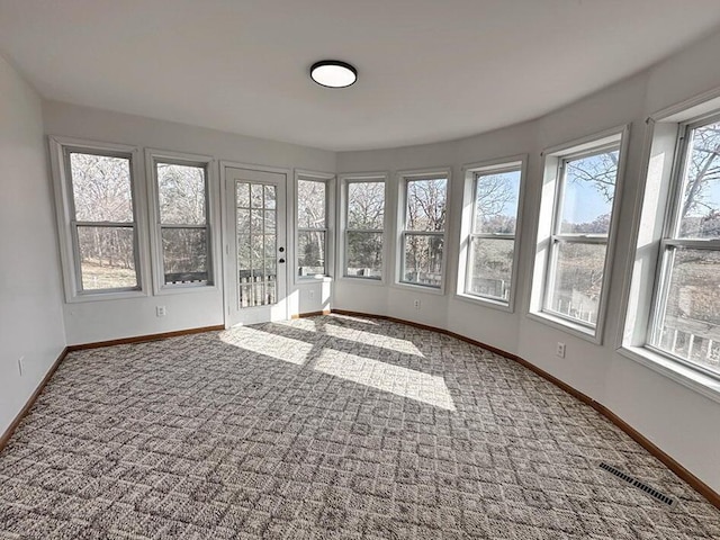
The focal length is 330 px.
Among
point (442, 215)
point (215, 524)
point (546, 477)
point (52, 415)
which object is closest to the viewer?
point (215, 524)

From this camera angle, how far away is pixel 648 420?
6.93 feet

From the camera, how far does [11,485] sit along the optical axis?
5.52 feet

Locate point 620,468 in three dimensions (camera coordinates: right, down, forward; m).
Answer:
(1.52, 1.16, 1.93)

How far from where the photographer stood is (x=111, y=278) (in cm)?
359

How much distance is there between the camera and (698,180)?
201cm

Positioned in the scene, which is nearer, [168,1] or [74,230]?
[168,1]

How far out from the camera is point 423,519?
156cm

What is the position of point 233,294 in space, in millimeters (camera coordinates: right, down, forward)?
(-1640, 313, 4266)

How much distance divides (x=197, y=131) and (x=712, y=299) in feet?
15.3

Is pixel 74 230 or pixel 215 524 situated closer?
pixel 215 524

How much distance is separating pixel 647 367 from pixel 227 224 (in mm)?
4194

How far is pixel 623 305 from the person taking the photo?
7.63 ft

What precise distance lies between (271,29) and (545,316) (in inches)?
123

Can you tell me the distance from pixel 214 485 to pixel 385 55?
8.76 feet

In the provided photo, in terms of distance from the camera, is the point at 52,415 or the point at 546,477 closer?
the point at 546,477

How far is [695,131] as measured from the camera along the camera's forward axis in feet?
6.70

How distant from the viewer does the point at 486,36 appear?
184 cm

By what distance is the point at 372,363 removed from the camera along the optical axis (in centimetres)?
332

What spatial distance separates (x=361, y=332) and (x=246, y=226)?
203 centimetres

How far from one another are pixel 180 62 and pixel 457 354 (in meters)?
3.54

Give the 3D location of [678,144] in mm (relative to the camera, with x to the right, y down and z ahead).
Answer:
(2044, -804, 2109)

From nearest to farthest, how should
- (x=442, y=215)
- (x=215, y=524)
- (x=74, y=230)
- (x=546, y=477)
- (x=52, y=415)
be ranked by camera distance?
(x=215, y=524)
(x=546, y=477)
(x=52, y=415)
(x=74, y=230)
(x=442, y=215)
